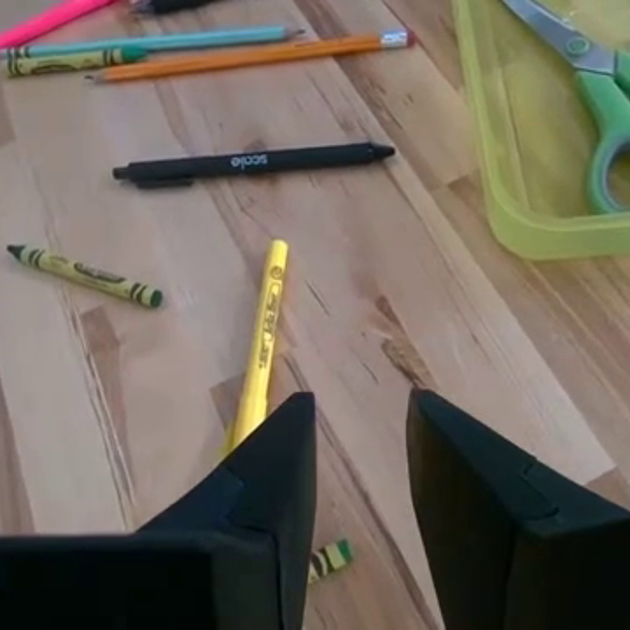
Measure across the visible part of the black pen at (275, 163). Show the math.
Physical span ≈ 14.4 cm
Edges: (114, 177), (393, 153)
Apparent span = √((393 − 114)² + (177 − 153)²) = 280 px
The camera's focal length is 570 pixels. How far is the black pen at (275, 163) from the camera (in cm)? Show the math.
Depth = focal length × physical span ÷ apparent span = 570 × 14.4 ÷ 280 = 29.3 cm
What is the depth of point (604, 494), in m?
0.21
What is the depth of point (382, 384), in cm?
23.7
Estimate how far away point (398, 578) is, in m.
0.21
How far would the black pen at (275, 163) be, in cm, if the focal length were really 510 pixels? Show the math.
Depth = focal length × physical span ÷ apparent span = 510 × 14.4 ÷ 280 = 26.2 cm
